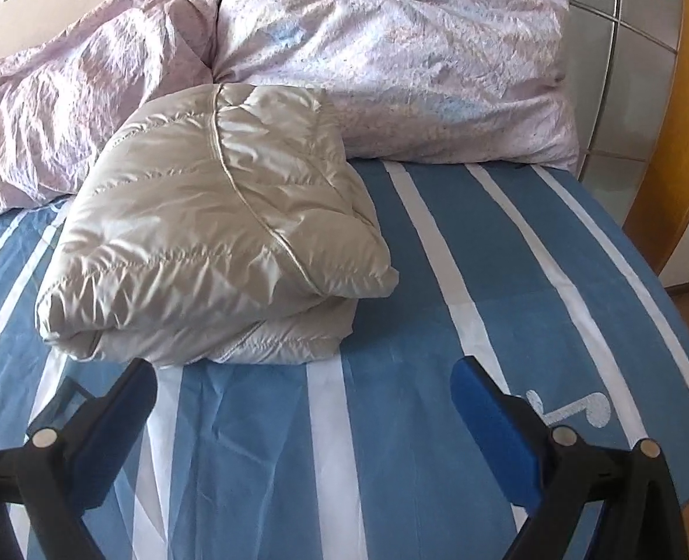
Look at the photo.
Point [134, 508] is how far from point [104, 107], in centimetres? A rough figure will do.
51 cm.
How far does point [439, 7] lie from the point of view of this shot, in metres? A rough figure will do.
0.38 m.
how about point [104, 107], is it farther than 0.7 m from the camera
No.
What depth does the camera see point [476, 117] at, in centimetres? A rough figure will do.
45 cm.
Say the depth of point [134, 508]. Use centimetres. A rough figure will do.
19 cm.
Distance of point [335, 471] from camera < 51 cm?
Yes.
